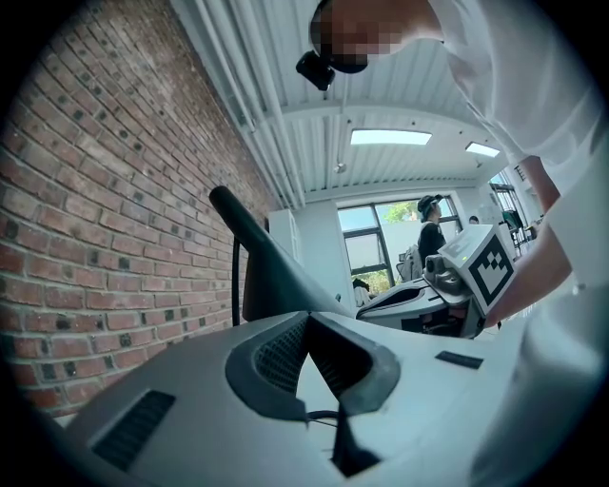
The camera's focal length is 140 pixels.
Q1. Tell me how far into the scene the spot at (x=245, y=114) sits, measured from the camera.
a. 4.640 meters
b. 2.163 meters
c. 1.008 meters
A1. c

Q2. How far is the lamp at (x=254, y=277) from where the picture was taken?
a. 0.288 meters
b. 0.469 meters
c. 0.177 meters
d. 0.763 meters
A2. c

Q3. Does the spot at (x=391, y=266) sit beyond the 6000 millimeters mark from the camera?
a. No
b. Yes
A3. a

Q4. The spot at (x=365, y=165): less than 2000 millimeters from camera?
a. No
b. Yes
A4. a

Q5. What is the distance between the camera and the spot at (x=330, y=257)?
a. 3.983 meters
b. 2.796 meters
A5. b

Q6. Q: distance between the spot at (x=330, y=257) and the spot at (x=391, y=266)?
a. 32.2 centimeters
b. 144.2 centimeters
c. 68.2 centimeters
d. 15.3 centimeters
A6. b

